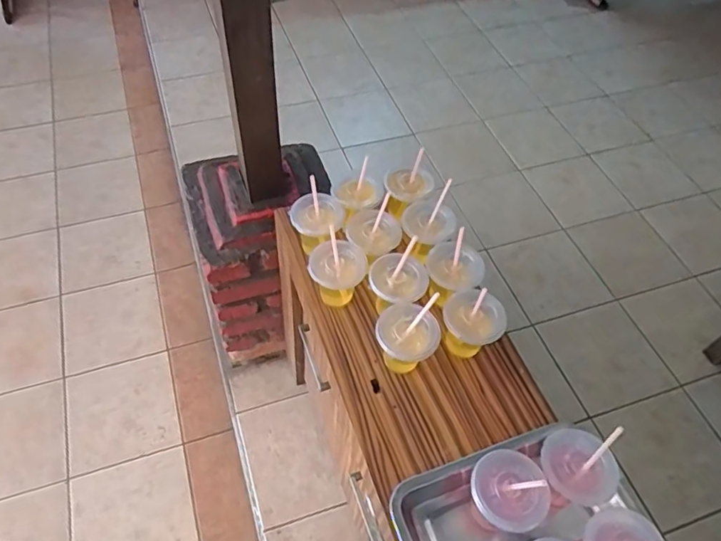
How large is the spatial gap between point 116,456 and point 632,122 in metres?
2.177

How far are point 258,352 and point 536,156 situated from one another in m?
1.265

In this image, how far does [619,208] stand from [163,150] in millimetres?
1672

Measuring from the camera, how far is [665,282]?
5.565 ft

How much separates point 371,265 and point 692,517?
1.079m

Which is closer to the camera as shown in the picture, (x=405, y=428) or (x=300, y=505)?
(x=405, y=428)

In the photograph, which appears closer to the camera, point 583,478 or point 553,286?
point 583,478

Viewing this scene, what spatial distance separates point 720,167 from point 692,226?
348 mm

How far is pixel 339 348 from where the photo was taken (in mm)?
886

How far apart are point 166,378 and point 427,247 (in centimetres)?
97.9

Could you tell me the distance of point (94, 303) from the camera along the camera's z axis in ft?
5.367

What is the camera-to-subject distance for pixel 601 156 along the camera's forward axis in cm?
201.0

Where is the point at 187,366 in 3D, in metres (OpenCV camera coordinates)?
(-0.518, 0.286, 1.575)

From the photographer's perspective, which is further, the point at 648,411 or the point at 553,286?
the point at 553,286

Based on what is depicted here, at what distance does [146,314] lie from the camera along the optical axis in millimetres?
1630

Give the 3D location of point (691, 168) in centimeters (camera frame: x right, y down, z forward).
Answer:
(120.8, -37.3, 200.1)

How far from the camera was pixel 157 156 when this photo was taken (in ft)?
6.652

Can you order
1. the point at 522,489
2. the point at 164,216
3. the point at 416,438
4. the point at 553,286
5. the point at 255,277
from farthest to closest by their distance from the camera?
the point at 164,216 > the point at 553,286 > the point at 255,277 > the point at 416,438 > the point at 522,489

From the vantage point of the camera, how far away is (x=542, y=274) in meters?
1.690

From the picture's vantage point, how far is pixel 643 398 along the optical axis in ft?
4.811

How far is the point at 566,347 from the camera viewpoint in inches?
61.25

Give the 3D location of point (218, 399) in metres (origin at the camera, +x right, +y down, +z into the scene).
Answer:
(-0.395, 0.358, 1.465)

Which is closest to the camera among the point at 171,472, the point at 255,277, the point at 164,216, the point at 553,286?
the point at 255,277
